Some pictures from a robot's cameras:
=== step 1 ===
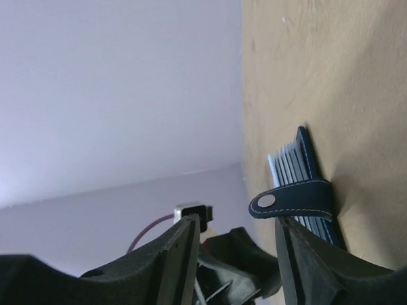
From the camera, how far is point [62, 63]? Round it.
43 cm
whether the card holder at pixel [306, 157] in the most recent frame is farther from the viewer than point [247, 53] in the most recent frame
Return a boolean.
false
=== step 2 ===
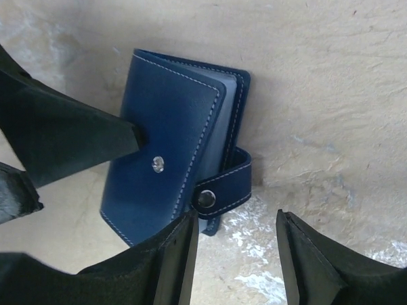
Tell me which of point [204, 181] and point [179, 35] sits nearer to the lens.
point [204, 181]
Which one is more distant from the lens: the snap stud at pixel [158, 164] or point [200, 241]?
point [200, 241]
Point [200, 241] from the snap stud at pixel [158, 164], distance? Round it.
7 cm
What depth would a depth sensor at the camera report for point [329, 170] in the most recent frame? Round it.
16 cm
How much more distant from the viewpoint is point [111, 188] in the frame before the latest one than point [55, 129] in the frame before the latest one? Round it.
36 cm
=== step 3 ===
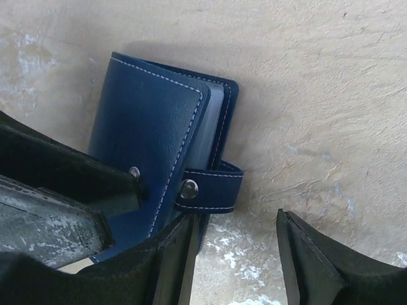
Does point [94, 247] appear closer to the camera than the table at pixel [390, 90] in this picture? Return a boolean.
true
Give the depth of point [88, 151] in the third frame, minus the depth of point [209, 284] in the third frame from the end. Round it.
-17 cm
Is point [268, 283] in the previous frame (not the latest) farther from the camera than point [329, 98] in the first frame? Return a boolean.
true
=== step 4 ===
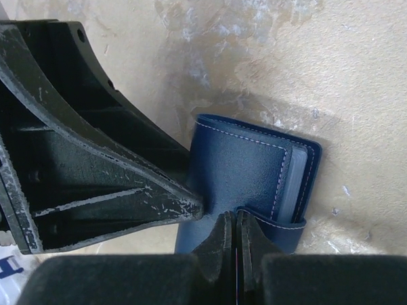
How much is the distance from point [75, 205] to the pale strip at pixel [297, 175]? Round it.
11 cm
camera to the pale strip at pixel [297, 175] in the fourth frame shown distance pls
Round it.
14 cm
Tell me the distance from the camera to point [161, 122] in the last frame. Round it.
23 cm
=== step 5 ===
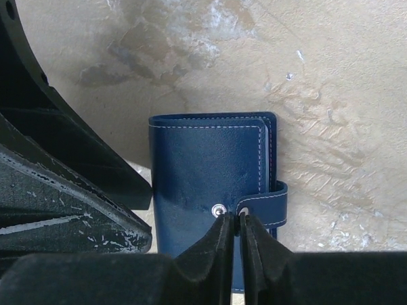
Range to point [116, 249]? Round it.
14 cm
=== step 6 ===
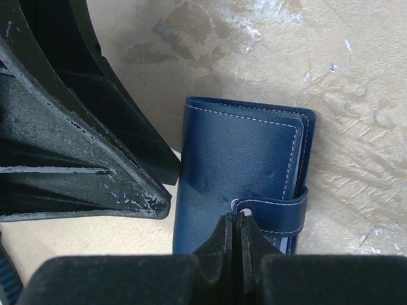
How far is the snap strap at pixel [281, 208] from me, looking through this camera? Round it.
15 cm
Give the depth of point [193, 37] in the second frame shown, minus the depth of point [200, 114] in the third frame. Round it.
6 cm
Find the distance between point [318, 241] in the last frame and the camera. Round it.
17 cm
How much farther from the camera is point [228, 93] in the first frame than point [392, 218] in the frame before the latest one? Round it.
41 cm
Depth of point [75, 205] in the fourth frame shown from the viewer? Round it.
15 cm
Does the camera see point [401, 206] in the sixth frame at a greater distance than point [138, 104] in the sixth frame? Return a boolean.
false
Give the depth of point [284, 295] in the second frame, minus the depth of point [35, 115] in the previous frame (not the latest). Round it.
3 cm
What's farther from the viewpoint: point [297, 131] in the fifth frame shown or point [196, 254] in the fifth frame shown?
point [297, 131] in the fifth frame shown
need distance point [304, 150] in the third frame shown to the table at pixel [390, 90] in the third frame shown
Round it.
5 cm
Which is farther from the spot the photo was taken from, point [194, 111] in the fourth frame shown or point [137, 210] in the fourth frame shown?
point [194, 111] in the fourth frame shown
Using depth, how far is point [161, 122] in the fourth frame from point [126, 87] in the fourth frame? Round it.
5 cm
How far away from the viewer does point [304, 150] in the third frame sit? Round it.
15 cm
